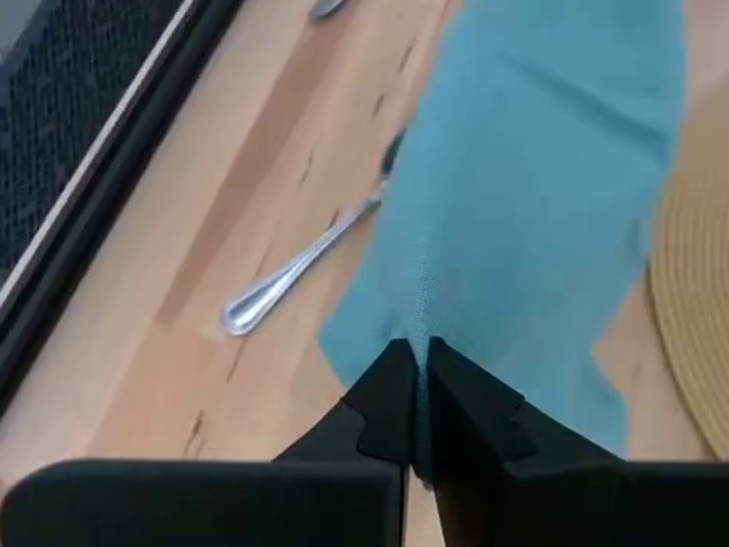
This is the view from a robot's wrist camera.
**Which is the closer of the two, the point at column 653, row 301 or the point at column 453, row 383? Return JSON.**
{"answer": "point at column 453, row 383"}

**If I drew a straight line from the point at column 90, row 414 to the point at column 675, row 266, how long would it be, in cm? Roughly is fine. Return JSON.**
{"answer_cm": 33}

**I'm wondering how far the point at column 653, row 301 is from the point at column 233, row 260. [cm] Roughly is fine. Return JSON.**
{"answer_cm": 24}

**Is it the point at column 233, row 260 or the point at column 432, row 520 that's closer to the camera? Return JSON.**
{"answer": "point at column 432, row 520"}

